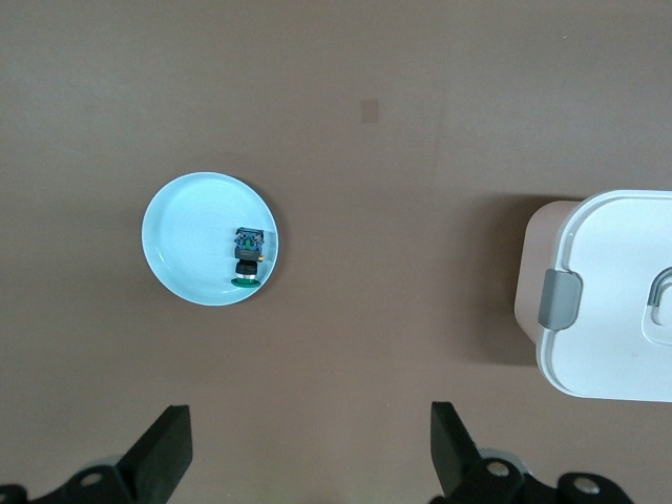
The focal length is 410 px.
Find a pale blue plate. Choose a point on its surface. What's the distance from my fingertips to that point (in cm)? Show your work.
Where the fingertips would meet: pixel (313, 410), depth ≈ 16.4 cm
Pale blue plate: pixel (194, 215), depth ≈ 56.1 cm
Forward = object depth - fingertip depth = 56.1 - 16.4 = 39.7 cm
Right of the fingertips ≈ -18.9 cm
Down from the fingertips ≈ -11.9 cm
Straight-line distance = √(forward² + right² + down²) = √(39.7² + (-18.9)² + (-11.9)²) = 45.6 cm
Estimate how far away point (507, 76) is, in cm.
52.5
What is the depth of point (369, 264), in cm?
58.1
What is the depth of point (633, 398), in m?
0.453
